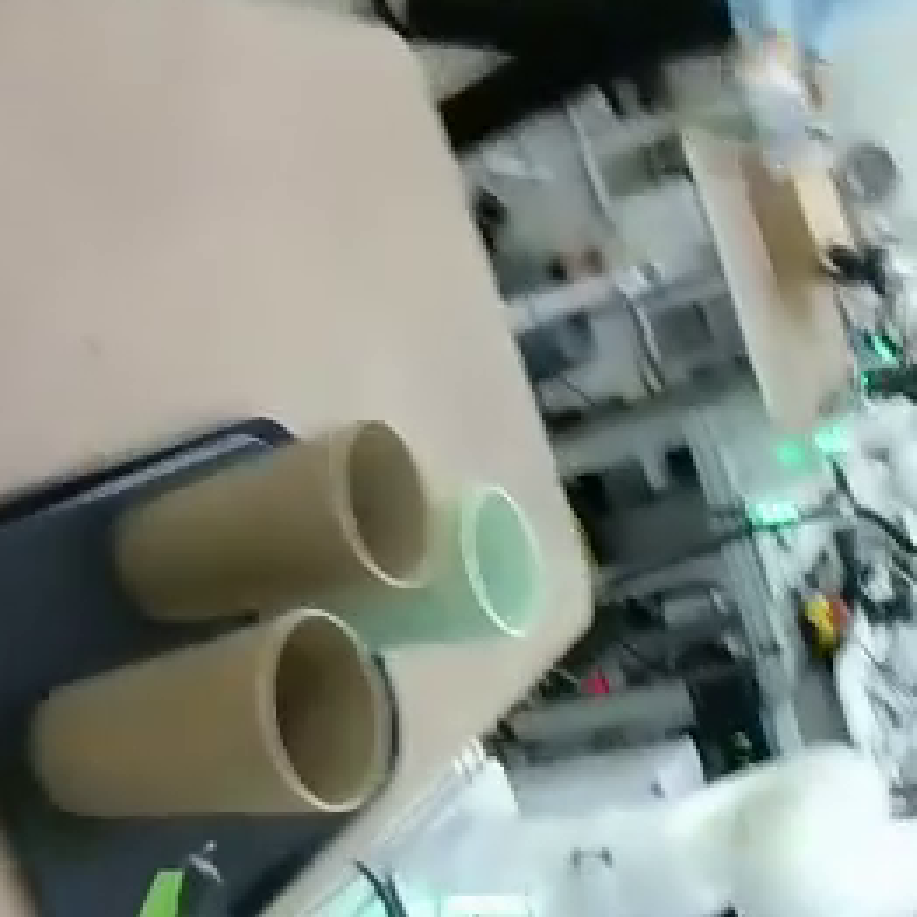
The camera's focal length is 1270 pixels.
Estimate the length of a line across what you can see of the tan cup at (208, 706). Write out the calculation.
Physical size ≈ 7.4 cm
Endpoints: (204, 645), (216, 813)
Apparent size = √((216 - 204)² + (813 - 645)²) = 168 px
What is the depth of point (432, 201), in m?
1.127
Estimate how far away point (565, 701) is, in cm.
285.7
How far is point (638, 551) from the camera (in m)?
2.837
